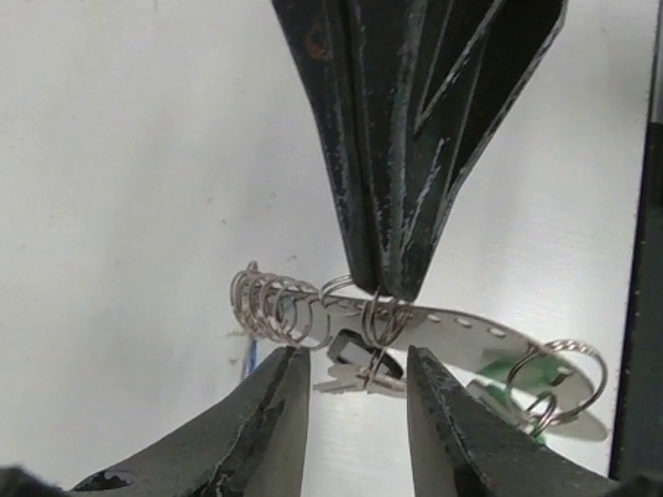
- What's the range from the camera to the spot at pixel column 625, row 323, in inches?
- 15.7 in
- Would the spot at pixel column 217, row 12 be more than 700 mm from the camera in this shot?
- No
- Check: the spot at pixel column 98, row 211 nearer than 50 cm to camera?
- Yes
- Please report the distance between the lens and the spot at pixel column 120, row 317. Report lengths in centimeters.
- 37.3 cm
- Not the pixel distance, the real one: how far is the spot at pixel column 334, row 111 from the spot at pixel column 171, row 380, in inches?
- 10.9 in
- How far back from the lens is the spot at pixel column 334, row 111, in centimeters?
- 12.6 cm
